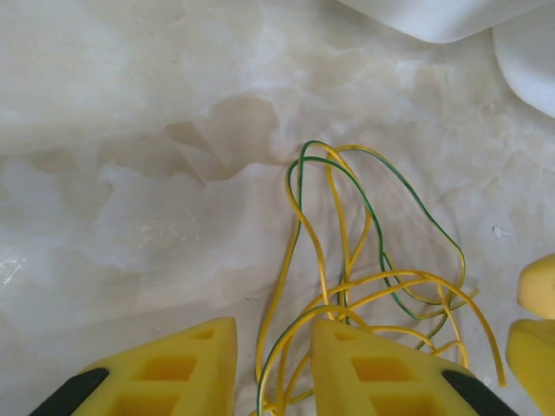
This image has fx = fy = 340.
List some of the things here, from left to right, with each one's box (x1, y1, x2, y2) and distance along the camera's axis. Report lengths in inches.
yellow green wire: [256, 140, 467, 398]; 5.7 in
white plastic object: [493, 3, 555, 117]; 6.7 in
yellow plastic object: [506, 320, 555, 415]; 3.3 in
yellow plastic object: [518, 254, 555, 319]; 4.4 in

